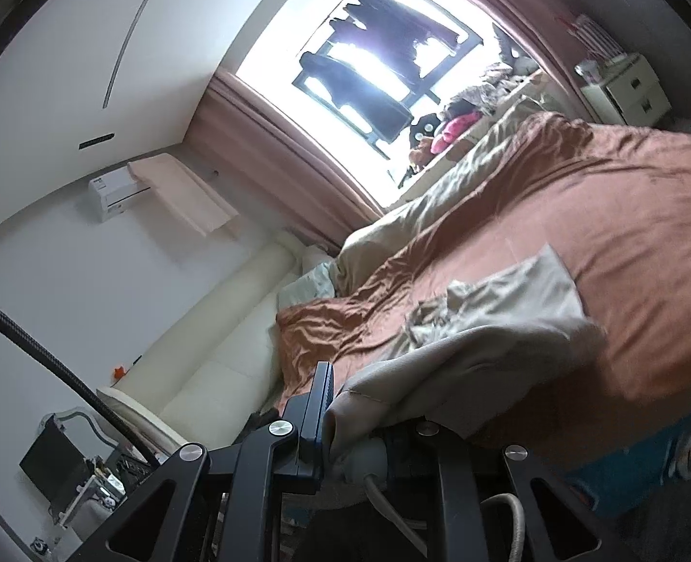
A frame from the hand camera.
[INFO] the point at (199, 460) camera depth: 60 millimetres
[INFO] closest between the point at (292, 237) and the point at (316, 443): the point at (316, 443)
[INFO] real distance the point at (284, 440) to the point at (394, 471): 30 millimetres
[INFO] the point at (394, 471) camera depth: 66 millimetres
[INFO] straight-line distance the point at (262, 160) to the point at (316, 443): 2070 millimetres
